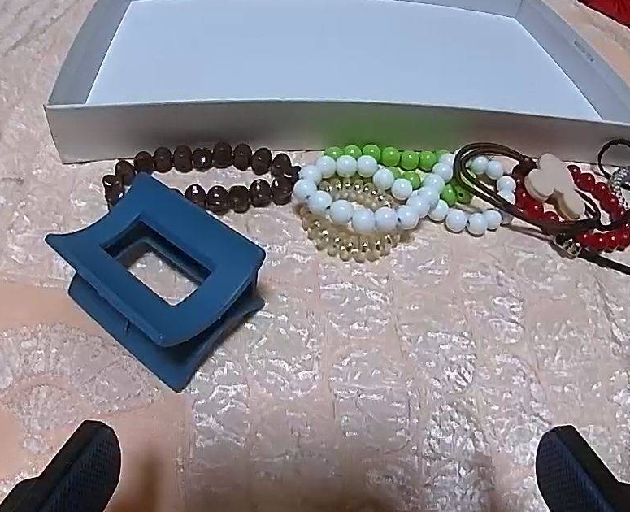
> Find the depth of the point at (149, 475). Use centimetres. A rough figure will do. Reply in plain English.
The depth of the point at (149, 475) is 14 centimetres.
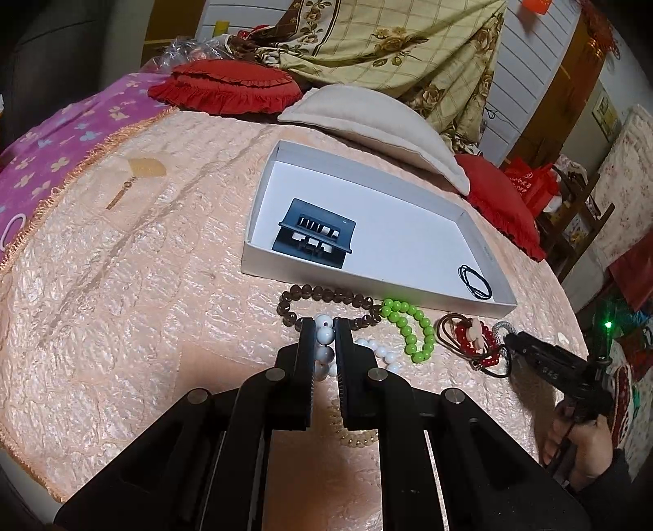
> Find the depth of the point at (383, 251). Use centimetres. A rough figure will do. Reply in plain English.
The depth of the point at (383, 251) is 27 centimetres.
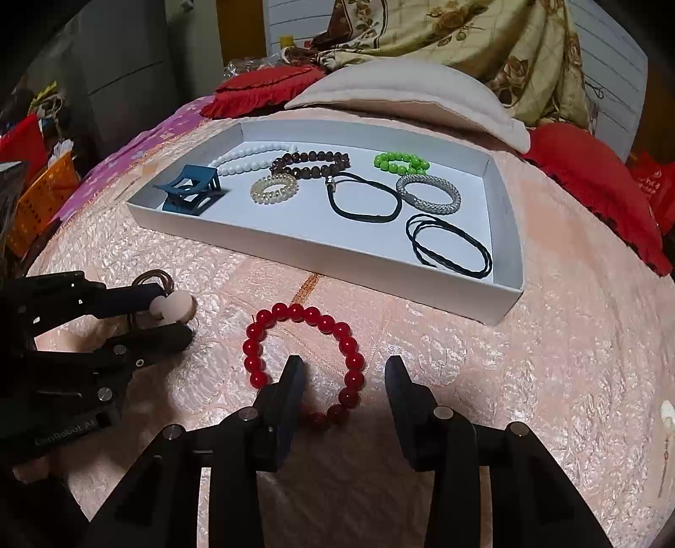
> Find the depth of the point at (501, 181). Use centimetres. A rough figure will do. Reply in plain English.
The depth of the point at (501, 181) is 19 centimetres.
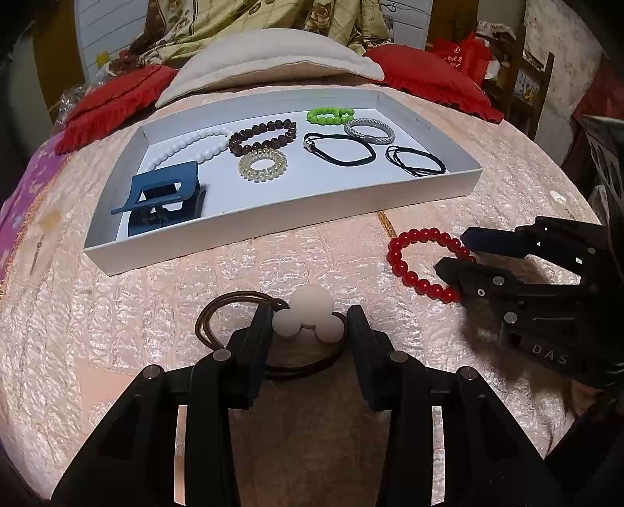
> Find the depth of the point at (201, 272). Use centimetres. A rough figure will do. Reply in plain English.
The depth of the point at (201, 272) is 14 centimetres.
